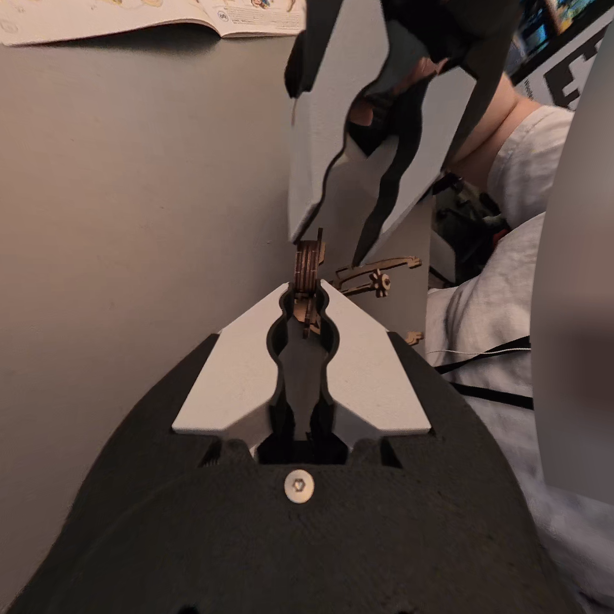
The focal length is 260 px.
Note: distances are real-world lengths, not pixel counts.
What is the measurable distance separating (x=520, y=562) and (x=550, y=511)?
30.3 centimetres

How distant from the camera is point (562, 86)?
20.98 inches

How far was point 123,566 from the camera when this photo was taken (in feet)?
0.135

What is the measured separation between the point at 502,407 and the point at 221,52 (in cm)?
43.4

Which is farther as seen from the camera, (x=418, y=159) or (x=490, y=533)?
(x=418, y=159)

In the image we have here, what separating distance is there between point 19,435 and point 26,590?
106 mm

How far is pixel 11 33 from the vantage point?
0.138 metres

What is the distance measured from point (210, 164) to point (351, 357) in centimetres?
18.2

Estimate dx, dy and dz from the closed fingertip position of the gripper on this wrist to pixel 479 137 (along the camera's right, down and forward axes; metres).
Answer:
(0.220, -0.201, 0.175)

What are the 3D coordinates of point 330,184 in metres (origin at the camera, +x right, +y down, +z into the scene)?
(0.024, -0.123, 0.259)

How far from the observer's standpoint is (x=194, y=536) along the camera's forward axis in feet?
0.145

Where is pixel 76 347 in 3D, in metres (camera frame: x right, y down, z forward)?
(-0.115, 0.020, 0.128)

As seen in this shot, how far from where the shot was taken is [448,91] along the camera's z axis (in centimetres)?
12.2

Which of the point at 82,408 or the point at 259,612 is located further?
the point at 82,408

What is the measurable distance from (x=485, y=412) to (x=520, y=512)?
30.0cm

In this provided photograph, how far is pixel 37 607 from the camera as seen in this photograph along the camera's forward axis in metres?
0.040

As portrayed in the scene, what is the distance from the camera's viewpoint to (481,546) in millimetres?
43

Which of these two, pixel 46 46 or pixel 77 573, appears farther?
pixel 46 46

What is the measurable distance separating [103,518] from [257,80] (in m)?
0.304

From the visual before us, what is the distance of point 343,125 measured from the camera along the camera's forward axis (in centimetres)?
11.5

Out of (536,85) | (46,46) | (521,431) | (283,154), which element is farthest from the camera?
(536,85)

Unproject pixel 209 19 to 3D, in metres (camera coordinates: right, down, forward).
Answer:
(-0.077, -0.227, 0.203)

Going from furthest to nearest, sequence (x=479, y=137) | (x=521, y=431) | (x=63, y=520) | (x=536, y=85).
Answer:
1. (x=536, y=85)
2. (x=479, y=137)
3. (x=521, y=431)
4. (x=63, y=520)

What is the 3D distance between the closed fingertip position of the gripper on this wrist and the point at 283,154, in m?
0.147

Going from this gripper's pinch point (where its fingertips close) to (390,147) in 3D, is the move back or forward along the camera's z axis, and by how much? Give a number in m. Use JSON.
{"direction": "forward", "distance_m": 0.154}

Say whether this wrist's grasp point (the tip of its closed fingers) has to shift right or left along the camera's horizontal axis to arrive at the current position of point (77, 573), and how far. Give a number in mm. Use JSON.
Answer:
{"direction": "left", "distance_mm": 35}

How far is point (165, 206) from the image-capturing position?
0.166 m
